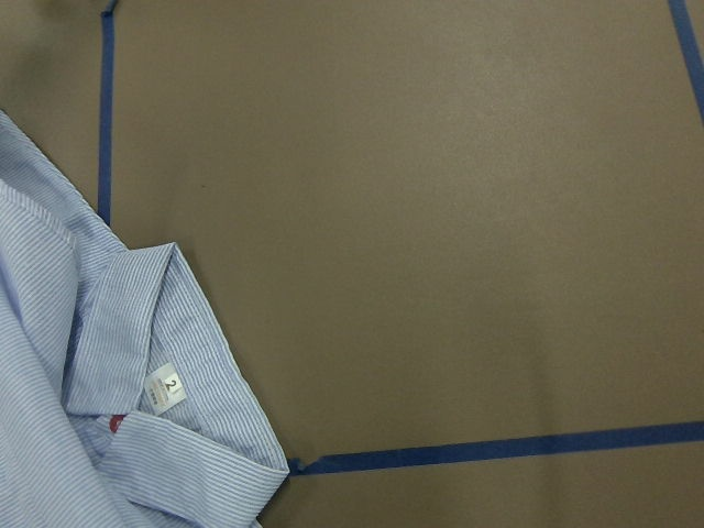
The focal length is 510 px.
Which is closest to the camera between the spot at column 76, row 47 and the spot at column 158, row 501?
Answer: spot at column 158, row 501
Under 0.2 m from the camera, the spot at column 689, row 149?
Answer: no
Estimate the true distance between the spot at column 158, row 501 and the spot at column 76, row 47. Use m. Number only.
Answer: 0.337
